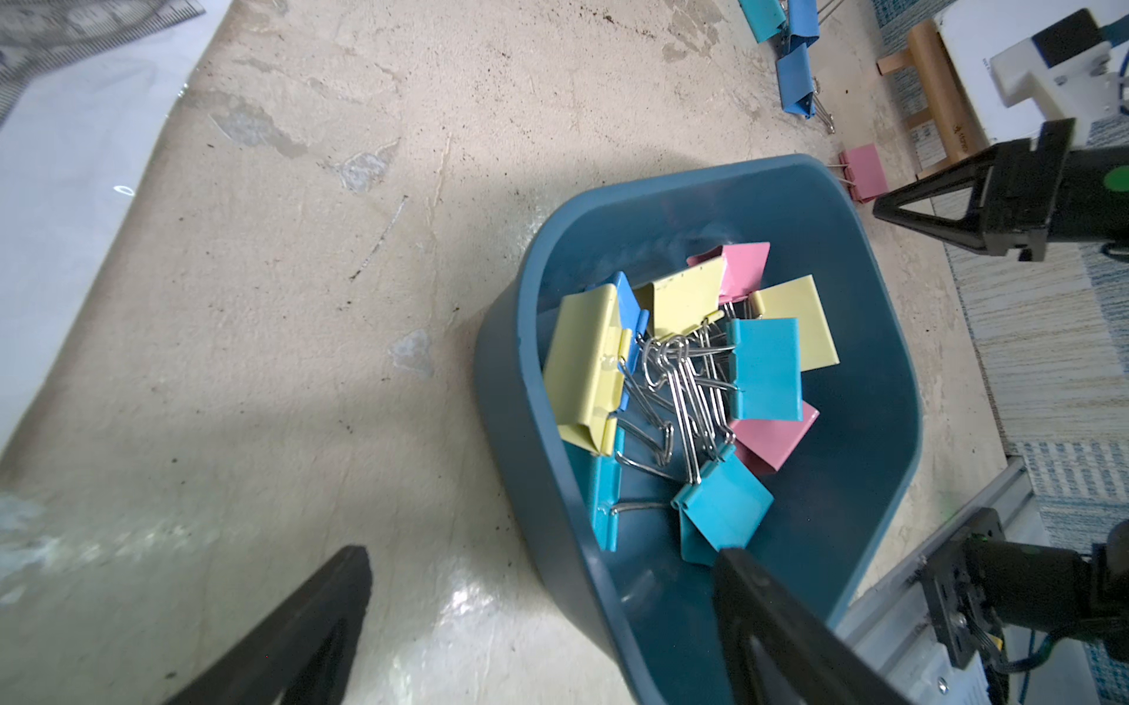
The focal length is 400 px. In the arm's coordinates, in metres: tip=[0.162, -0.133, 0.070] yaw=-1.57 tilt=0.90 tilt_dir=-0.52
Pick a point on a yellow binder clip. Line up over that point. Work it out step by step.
Yellow binder clip: pixel (590, 343)
Where the gripper would land: (472, 534)
Offset right in the image ≈ 0.027 m
Offset up in the image ≈ 0.061 m
Image right, in the arm's axes = (cos(yaw), sin(yaw)) = (cos(-1.57), sin(-1.57)) = (0.001, -1.000)
Image up, in the arm's axes = (-sin(yaw), cos(yaw)) = (1.000, 0.001)
Move = offset right × image right + offset up × image up = 0.027 × (0.001, -1.000) + 0.061 × (1.000, 0.001) = (0.061, -0.027) m
New position = tip + move = (0.162, -0.133) + (0.061, -0.027) = (0.223, -0.160) m
Distance to move = √(0.061² + (-0.027)²) = 0.067 m
Already lined up (within 0.02 m)? 0.067 ≥ 0.02, so no
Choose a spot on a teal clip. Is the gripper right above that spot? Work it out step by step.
Teal clip: pixel (723, 507)
Where the gripper would land: (472, 534)
Offset right in the image ≈ 0.116 m
Offset up in the image ≈ 0.003 m
Image right, in the arm's axes = (cos(yaw), sin(yaw)) = (cos(-1.57), sin(-1.57)) = (0.001, -1.000)
Image up, in the arm's axes = (-sin(yaw), cos(yaw)) = (1.000, 0.001)
Move = offset right × image right + offset up × image up = 0.116 × (0.001, -1.000) + 0.003 × (1.000, 0.001) = (0.003, -0.116) m
New position = tip + move = (0.162, -0.133) + (0.003, -0.116) = (0.165, -0.249) m
Distance to move = √(0.003² + (-0.116)²) = 0.116 m
Lined up (within 0.02 m)? 0.116 ≥ 0.02, so no
